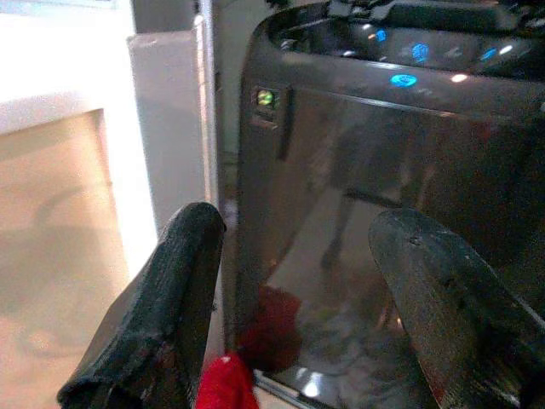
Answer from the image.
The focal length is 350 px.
Question: Measure the straight-line distance from the red cloth @ column 226, row 378 to the point at column 158, row 45.
Answer: roughly 70.9 cm

Question: Compare the point at column 539, row 99 with the red cloth @ column 226, row 378: which one is closer to the camera?
Answer: the point at column 539, row 99

Question: What's the depth to the point at column 214, row 76?
Answer: roughly 51.6 cm

